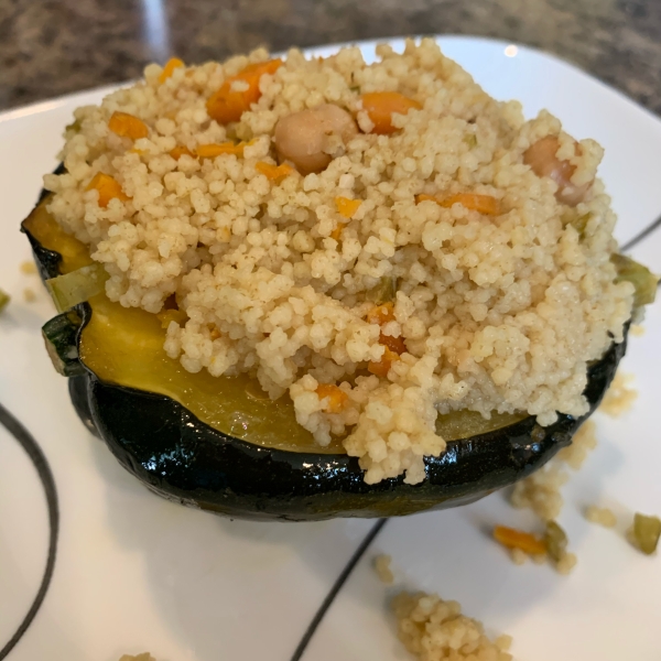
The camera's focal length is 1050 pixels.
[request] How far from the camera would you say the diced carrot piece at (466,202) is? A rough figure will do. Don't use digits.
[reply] Nineteen centimetres.
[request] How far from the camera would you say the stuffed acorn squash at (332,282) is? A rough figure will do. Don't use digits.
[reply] Eighteen centimetres.
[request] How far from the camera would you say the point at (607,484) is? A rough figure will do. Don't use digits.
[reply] Twenty-three centimetres.
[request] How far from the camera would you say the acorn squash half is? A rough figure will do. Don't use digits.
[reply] Eighteen centimetres.
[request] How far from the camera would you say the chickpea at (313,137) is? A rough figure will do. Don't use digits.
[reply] Nineteen centimetres.
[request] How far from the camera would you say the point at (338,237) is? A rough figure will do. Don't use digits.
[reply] Eighteen centimetres.
